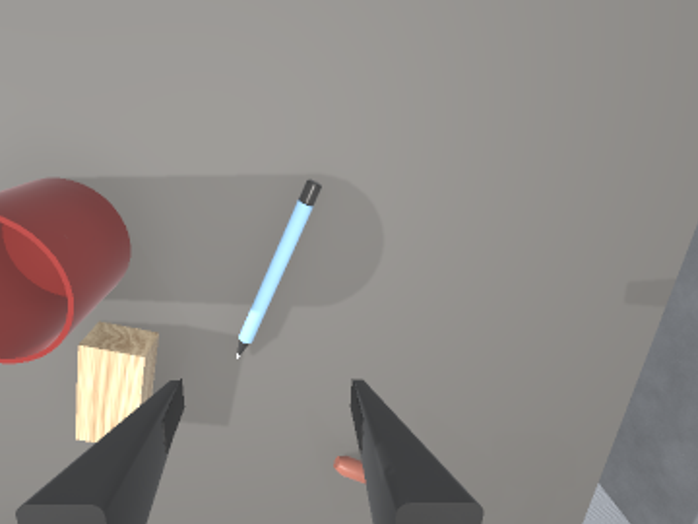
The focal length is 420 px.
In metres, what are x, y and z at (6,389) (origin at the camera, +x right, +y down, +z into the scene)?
(-0.268, 0.100, 0.293)

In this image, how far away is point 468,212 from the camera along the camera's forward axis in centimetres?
28.6

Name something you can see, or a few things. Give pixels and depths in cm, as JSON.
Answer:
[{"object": "mug", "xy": [4, 272], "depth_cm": 24.5}, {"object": "pen", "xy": [278, 262], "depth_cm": 27.1}, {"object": "block", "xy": [113, 377], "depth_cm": 26.5}, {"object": "plug", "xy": [349, 468], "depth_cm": 33.9}]

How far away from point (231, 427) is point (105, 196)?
203 millimetres

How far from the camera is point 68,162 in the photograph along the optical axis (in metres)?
0.24

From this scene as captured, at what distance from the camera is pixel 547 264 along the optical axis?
307 mm

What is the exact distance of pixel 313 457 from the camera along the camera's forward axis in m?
0.35

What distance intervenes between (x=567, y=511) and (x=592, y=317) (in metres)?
0.20

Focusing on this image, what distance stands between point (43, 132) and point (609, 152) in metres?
0.35

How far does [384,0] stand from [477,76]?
0.223 ft

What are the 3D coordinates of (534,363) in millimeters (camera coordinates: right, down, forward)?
(137, 78, 337)

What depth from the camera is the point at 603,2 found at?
25.1 centimetres

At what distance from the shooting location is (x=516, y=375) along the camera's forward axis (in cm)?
33.9

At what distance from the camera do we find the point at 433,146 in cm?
26.7

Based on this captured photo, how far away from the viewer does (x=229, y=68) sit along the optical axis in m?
0.24
